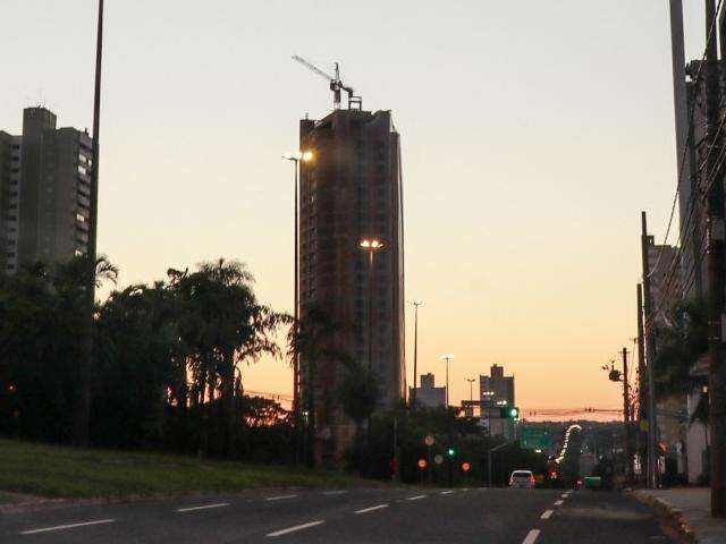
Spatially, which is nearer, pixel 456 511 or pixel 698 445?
pixel 456 511

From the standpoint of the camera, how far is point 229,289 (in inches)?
2254

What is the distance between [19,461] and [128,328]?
25.1 m

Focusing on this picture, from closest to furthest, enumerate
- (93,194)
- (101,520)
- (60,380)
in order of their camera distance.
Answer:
(101,520) → (93,194) → (60,380)

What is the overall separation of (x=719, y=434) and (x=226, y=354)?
3871 cm

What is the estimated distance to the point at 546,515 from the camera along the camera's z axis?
66.3 feet

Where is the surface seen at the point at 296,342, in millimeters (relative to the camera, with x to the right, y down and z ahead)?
(-3513, 3754, 59344)

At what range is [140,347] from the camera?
167 ft

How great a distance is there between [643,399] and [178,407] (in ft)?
98.4

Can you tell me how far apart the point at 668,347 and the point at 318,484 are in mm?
17912

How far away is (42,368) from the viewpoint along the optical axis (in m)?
47.6

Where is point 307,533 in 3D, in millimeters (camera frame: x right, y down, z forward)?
(-754, 3585, 15367)

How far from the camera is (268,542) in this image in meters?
14.0

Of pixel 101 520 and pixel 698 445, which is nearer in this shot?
pixel 101 520

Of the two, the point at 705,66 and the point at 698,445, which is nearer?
the point at 705,66

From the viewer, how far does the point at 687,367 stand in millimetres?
48719

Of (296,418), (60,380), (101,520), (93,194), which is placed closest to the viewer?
(101,520)

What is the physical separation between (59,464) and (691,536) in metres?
17.3

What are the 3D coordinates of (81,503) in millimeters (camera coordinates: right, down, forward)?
(-5525, 4547, 21969)

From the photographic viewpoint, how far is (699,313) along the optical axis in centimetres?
4691

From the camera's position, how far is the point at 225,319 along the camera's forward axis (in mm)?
56156

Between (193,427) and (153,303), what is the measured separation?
6465 millimetres

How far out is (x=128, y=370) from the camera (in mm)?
50438
